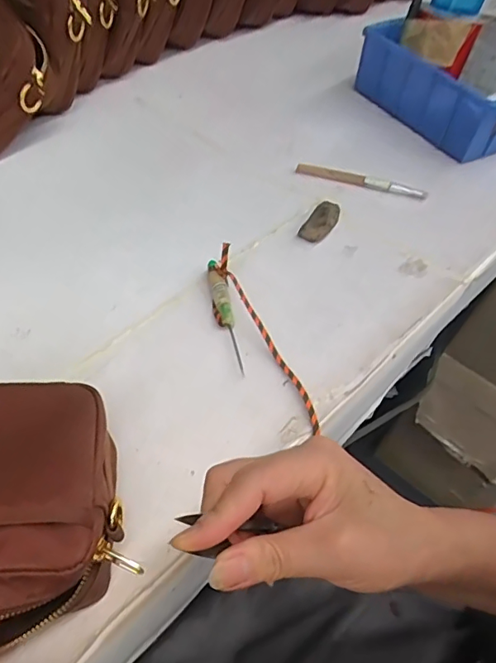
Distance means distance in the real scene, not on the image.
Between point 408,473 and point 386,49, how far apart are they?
86.6 centimetres

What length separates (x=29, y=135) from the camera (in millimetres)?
579

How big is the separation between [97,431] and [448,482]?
3.584 feet

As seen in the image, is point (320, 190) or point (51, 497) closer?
point (51, 497)

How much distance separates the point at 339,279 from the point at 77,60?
0.366 meters

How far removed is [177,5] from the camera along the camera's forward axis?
693 millimetres

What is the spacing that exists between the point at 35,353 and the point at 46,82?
1.055ft

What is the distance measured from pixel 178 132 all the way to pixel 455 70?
315 millimetres

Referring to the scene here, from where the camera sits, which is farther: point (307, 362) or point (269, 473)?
point (307, 362)

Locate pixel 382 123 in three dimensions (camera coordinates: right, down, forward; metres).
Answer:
(0.150, -0.227, 0.669)

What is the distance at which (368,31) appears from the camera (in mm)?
681

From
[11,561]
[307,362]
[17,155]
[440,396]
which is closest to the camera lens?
[11,561]

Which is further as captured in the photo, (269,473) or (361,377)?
(361,377)

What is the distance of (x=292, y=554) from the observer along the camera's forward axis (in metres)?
0.223

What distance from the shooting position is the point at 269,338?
0.399 meters

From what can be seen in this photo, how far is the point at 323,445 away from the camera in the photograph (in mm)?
245

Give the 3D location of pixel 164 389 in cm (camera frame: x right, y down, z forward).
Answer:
(-5.9, 4.3, 36.6)

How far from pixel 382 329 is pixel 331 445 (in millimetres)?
214

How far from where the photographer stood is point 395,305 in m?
0.466

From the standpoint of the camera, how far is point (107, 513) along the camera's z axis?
0.249 metres

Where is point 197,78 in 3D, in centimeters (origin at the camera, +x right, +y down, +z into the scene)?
(-6.4, -29.8, 70.7)

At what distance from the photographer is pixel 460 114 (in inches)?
24.10

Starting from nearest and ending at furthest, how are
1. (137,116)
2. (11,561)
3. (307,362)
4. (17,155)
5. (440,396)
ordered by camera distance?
1. (11,561)
2. (307,362)
3. (17,155)
4. (137,116)
5. (440,396)
